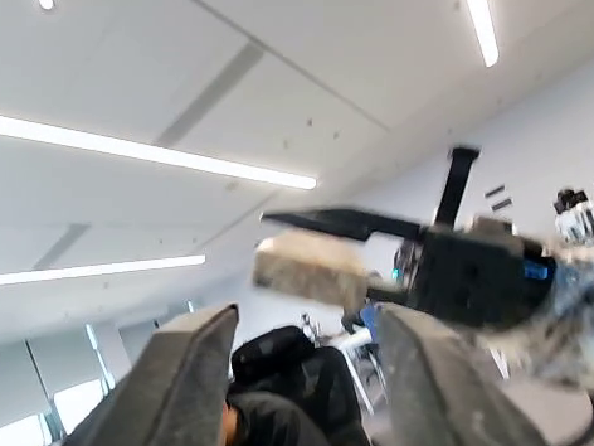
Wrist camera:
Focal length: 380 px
How far is the point at (534,331) from where the picture was taken?
1. 22.5 cm 2. 40.1 cm 3. 12.7 cm 4. 7.1 cm
1
Give an estimate of the distance between the point at (233,315) and the point at (534,331).
1. 54.5 cm 2. 21.2 cm 3. 34.0 cm 4. 13.2 cm
2
Where along the depth axis is the point at (233,315), counting from the camera?
1. 13.0 cm 2. 9.2 cm
2
Find the depth of the point at (446,441).
1. 11.1 cm 2. 2.8 cm 3. 22.0 cm 4. 5.6 cm
4
Which is further off, the point at (281,408) or the point at (200,337)?
1. the point at (200,337) 2. the point at (281,408)
2
the point at (565,335) or the point at (140,418) nearer to camera
1. the point at (565,335) 2. the point at (140,418)
2
Based on this photo, what's the distance between the point at (446,441) and the point at (140,418)?
1. 2.9 cm 2. 4.8 cm
2
